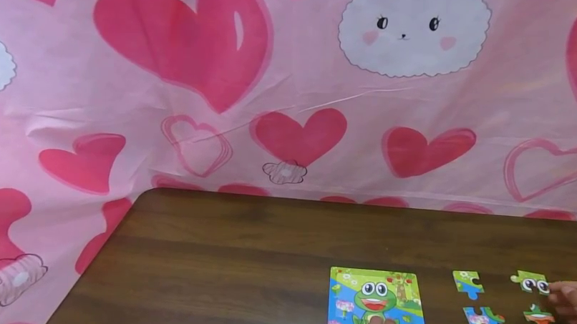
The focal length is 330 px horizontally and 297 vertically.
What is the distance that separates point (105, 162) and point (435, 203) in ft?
2.124

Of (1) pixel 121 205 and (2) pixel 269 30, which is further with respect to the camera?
(1) pixel 121 205

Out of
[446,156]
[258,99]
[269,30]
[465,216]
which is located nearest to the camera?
[269,30]

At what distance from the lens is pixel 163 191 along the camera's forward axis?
0.754 metres

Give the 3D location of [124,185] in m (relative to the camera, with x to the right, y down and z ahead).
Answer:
(-0.316, 0.052, 0.651)

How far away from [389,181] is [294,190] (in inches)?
7.72

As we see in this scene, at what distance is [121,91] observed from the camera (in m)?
0.502

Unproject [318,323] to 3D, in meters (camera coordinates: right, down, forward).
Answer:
(0.047, 0.282, 0.505)

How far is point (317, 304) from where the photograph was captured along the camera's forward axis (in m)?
0.530

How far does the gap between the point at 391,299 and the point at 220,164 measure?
0.405 meters

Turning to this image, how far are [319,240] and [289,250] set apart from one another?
2.41 inches

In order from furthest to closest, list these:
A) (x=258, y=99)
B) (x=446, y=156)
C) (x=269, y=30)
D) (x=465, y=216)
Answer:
(x=465, y=216), (x=446, y=156), (x=258, y=99), (x=269, y=30)

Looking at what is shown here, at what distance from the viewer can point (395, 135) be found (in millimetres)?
544

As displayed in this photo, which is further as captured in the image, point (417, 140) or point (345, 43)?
point (417, 140)

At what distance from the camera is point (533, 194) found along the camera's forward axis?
2.002 feet

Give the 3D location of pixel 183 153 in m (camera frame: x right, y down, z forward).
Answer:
(-0.207, -0.018, 0.662)

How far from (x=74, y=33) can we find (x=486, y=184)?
69.6cm

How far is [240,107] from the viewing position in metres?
0.525

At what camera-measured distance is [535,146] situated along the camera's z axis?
53.8 centimetres

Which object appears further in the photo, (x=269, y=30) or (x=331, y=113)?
(x=331, y=113)

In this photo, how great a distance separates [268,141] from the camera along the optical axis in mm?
580

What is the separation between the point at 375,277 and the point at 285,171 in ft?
0.880

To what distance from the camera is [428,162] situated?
586 mm
